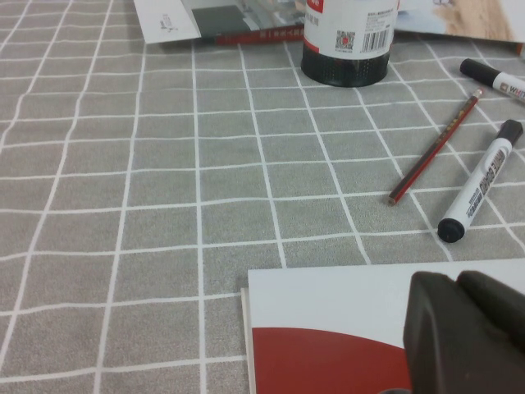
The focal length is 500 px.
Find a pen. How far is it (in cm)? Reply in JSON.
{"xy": [460, 215], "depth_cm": 30.8}
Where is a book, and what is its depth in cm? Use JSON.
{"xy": [323, 327], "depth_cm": 25.7}
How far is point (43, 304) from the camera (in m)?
0.273
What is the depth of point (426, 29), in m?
0.519
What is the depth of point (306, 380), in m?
0.235
